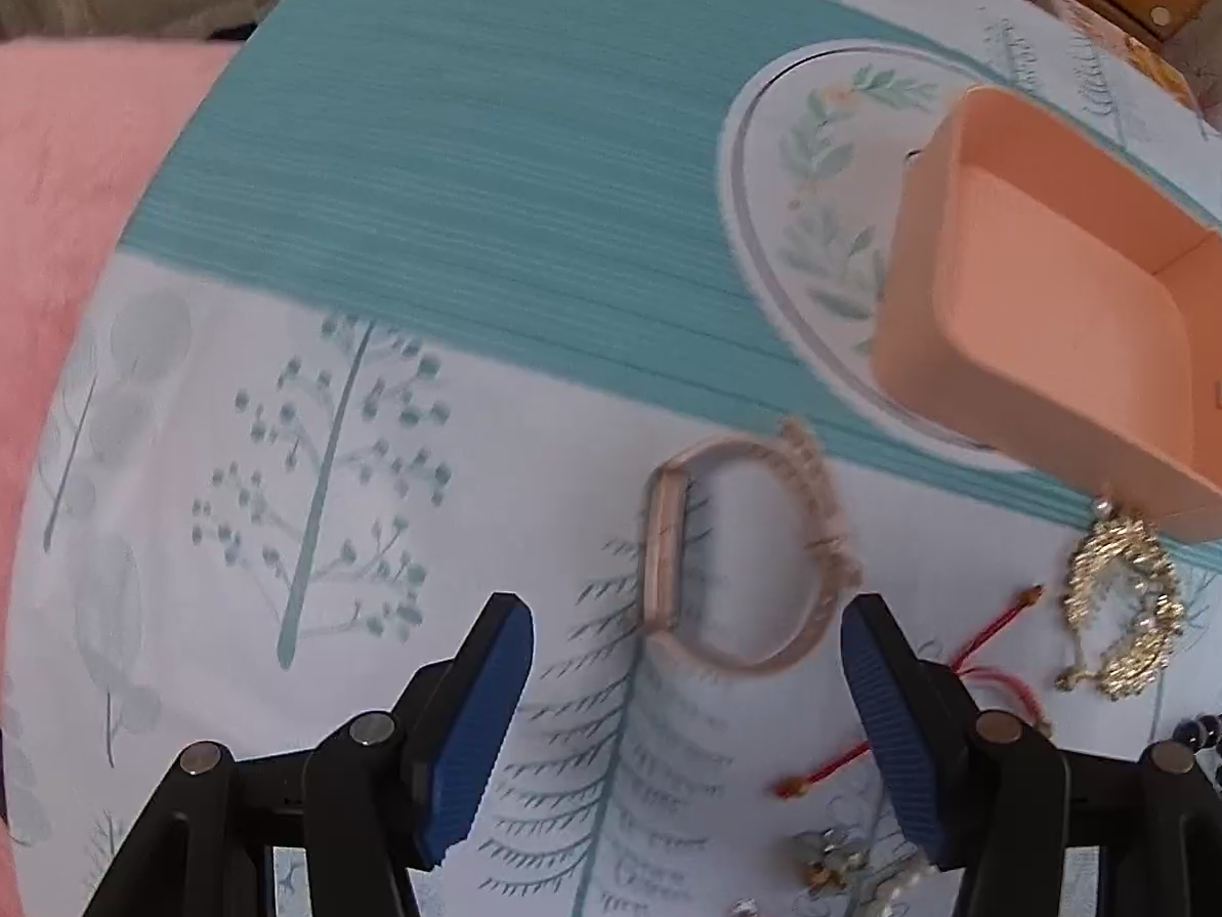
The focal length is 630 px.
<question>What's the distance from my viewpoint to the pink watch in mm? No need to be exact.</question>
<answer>183 millimetres</answer>
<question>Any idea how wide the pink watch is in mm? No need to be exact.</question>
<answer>62 millimetres</answer>
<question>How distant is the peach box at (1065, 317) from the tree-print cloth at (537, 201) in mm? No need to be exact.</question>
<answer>203 millimetres</answer>
